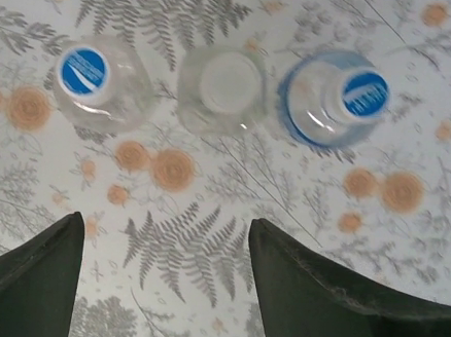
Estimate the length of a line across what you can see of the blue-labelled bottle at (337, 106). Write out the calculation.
Actual size ~ 6.1 cm
Endpoints: (297, 66), (365, 134)
Size in the image = sqrt((365 - 297)**2 + (134 - 66)**2) = 96 px
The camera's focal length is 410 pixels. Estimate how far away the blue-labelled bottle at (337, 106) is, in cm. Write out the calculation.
Depth = focal length * actual size / size in the image = 410 * 6.1 / 96 = 26.1 cm
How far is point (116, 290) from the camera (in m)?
0.396
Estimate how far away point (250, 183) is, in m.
0.381
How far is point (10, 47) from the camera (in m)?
0.373
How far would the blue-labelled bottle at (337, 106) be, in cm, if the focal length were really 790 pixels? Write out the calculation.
Depth = focal length * actual size / size in the image = 790 * 6.1 / 96 = 50.2 cm
